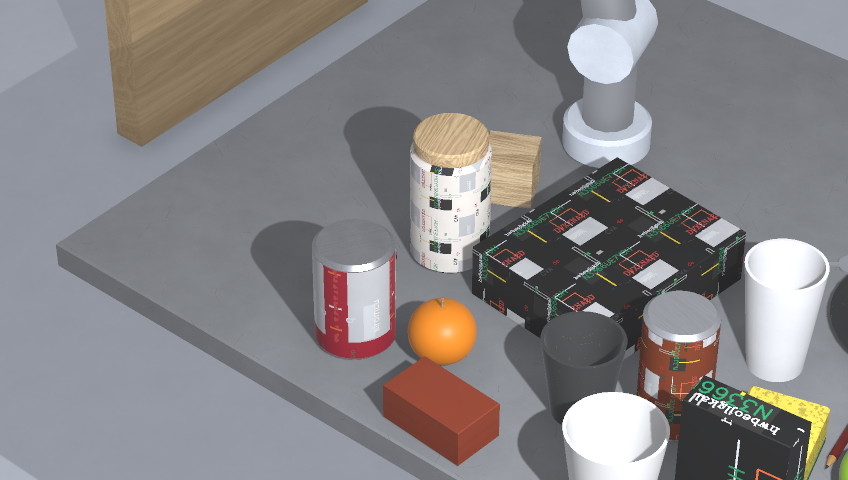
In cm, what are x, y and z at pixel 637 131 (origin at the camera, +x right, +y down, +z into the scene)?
(21.2, -10.8, 234.4)

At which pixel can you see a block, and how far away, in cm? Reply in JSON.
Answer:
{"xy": [514, 168], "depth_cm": 227.6}

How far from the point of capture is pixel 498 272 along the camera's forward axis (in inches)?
84.88

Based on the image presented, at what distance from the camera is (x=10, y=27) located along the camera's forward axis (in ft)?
13.19

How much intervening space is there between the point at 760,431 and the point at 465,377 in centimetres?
36.8

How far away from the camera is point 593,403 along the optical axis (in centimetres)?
195.4

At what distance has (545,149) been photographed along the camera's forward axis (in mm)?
2379

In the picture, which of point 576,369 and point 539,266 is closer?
point 576,369

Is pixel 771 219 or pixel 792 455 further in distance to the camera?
pixel 771 219

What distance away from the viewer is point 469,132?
216.5 centimetres

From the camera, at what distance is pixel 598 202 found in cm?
221.8

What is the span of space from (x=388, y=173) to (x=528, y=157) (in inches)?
5.95

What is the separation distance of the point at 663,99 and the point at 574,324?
45.8 centimetres

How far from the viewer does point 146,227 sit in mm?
2280

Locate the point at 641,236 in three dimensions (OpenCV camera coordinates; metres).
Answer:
(0.200, -0.003, 2.178)

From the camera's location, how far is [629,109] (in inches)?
91.98

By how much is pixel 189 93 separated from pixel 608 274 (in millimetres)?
1761

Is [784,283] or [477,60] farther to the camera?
[477,60]
